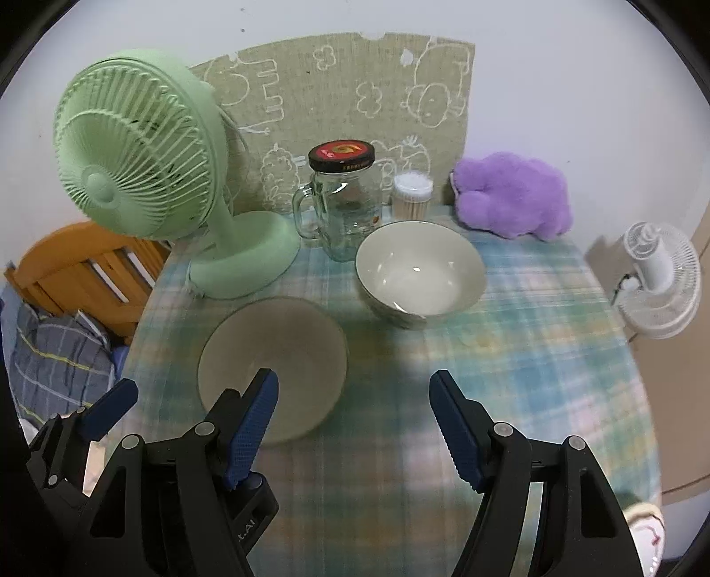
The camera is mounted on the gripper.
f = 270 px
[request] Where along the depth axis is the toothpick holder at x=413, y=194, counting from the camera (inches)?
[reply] 12.9 inches.
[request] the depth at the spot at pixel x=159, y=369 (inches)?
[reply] 10.4 inches.
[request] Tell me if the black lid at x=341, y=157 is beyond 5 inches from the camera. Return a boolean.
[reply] True
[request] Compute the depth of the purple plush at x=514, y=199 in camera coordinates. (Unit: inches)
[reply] 12.7 inches.
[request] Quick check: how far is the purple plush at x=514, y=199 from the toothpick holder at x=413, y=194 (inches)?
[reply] 6.1 inches.
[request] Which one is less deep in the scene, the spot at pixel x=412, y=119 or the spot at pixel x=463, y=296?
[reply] The spot at pixel x=463, y=296.
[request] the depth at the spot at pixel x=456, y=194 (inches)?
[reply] 14.3 inches.
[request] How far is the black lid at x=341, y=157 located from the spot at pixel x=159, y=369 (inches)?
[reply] 12.5 inches.
